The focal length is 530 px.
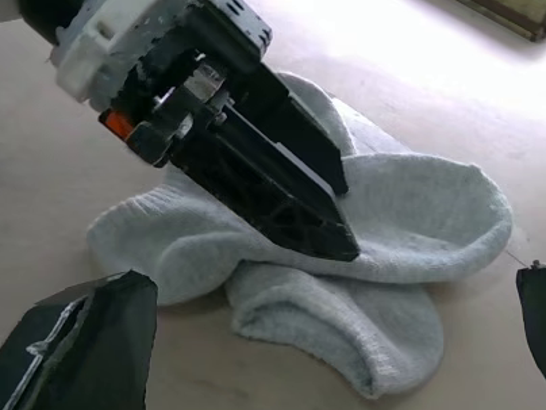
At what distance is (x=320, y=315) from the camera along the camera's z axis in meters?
0.182

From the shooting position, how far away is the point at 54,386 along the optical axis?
62 mm

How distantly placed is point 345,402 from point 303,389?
0.014 meters

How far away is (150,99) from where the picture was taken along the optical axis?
0.549ft

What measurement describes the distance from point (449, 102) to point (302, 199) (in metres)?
0.185

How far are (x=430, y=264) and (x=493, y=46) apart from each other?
0.278 metres

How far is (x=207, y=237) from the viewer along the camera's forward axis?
0.192 m

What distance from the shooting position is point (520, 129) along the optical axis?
1.012 ft

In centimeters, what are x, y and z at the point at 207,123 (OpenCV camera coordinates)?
(-2.0, -2.4, 16.1)

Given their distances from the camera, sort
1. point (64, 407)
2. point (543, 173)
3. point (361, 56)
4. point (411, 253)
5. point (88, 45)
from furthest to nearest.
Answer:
point (361, 56) > point (543, 173) > point (411, 253) > point (88, 45) > point (64, 407)

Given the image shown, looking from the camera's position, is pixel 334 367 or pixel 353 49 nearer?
pixel 334 367

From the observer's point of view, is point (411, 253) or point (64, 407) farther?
point (411, 253)

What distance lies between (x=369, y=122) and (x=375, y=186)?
61mm

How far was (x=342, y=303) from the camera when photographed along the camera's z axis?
7.30 inches

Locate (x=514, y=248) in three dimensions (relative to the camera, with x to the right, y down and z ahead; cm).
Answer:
(10.3, 1.9, 21.9)

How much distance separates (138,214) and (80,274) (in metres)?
0.030

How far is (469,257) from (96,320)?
0.161 meters

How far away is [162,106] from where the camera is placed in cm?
15.8

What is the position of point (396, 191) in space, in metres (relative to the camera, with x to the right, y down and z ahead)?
(0.054, -0.006, 0.230)

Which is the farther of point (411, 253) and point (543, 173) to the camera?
point (543, 173)

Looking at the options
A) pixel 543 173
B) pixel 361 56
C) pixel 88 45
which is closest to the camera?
pixel 88 45

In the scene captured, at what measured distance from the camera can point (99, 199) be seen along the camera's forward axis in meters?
0.218

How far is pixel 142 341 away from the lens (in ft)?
0.301
